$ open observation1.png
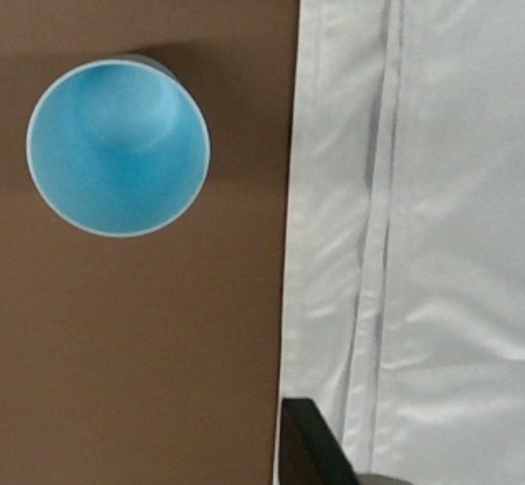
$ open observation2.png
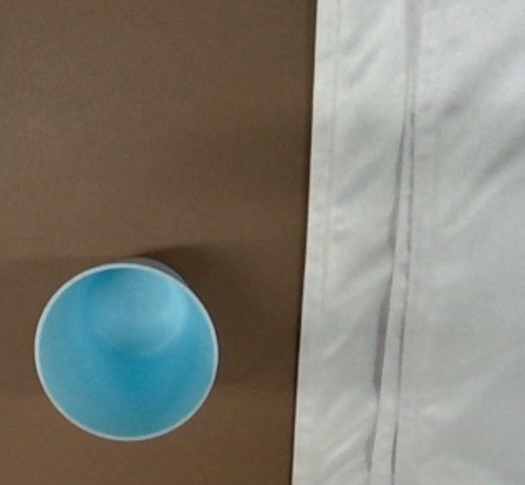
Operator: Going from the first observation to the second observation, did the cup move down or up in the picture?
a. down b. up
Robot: a
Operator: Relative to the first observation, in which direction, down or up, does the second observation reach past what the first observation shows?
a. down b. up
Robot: b
